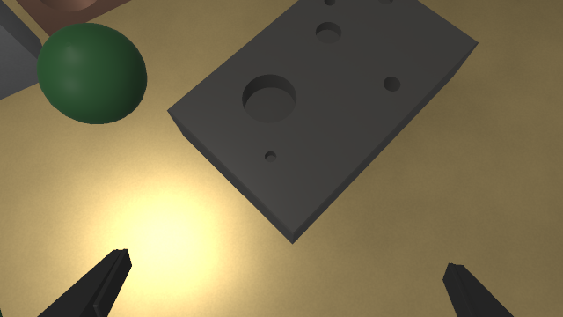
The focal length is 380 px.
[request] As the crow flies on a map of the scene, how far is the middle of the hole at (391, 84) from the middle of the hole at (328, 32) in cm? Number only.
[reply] 3.3
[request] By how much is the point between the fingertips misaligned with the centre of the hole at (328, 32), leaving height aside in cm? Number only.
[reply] 9.3
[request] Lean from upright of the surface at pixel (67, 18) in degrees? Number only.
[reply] 0
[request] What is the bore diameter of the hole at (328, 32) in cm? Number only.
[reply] 1.0
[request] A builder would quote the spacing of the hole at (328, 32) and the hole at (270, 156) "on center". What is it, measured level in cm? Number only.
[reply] 5.7
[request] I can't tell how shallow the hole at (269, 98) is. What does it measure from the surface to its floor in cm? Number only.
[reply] 1.0
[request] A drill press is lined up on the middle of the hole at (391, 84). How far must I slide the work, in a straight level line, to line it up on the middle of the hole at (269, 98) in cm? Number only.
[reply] 4.7
